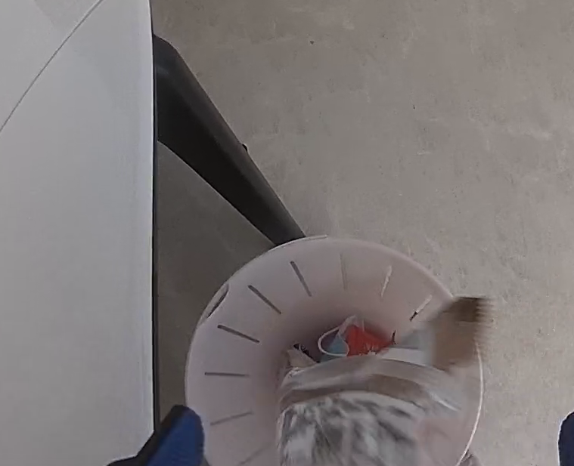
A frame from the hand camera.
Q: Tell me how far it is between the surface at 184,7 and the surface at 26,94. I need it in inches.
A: ~44.9 inches
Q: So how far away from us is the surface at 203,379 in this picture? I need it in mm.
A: ~413 millimeters
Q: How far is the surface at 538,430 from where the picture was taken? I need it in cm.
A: ~73.1 centimeters
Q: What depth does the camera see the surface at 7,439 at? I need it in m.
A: ~0.162 meters
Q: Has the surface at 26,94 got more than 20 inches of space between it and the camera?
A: nope
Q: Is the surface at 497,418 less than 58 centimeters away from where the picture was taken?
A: nope
